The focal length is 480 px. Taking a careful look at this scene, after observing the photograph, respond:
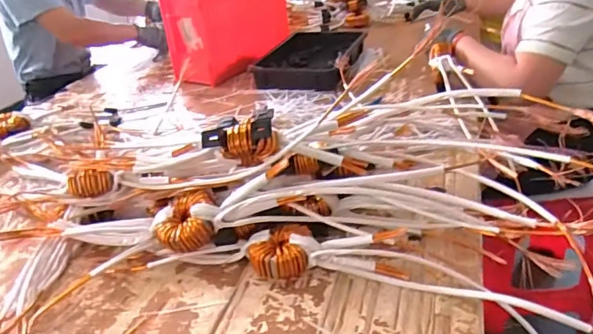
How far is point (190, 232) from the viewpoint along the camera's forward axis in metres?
0.642

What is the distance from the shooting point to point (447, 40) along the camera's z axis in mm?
1165

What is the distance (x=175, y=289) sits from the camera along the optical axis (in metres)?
0.653

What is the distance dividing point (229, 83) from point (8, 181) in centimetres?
61.1

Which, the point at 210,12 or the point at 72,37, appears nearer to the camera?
the point at 210,12

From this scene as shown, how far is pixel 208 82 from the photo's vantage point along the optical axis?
4.274 feet

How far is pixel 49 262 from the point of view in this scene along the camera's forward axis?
69.5 cm

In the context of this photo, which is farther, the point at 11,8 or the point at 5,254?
the point at 11,8

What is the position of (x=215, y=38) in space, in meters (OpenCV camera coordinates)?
(-0.221, -0.349, 1.296)

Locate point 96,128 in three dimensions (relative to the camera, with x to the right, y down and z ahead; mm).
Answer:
(-379, -72, 903)

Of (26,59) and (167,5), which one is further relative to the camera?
(26,59)

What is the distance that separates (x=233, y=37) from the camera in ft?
4.426

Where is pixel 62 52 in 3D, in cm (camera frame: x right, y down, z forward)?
(-75.7, -37.2, 154.1)

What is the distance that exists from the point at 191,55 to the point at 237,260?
79.5cm

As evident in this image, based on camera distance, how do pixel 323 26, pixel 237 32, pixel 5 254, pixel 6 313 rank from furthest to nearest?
pixel 323 26, pixel 237 32, pixel 5 254, pixel 6 313

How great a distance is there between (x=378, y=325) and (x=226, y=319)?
0.621 feet

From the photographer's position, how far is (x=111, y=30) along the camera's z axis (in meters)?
1.562

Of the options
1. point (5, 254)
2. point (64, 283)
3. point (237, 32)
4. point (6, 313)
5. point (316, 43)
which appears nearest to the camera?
point (6, 313)

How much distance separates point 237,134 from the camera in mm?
660

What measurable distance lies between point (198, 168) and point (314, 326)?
301 mm

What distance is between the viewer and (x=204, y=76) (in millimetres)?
1293

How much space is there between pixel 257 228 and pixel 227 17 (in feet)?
2.670

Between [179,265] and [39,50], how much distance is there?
45.24 inches
